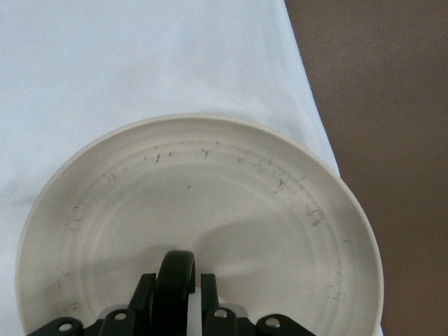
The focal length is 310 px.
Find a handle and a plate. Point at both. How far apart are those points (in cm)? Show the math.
Handle: pixel (174, 300), depth ≈ 14.1 cm
Plate: pixel (204, 186), depth ≈ 19.0 cm
Difference across the image ≈ 5.4 cm
Depth difference = 19.0 - 14.1 = 4.9 cm
Total distance = √(difference across the image² + depth difference²) = √(5.4² + 4.9²) = 7.3 cm
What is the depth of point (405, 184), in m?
0.193
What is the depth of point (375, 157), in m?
0.192
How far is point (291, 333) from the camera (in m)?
0.103
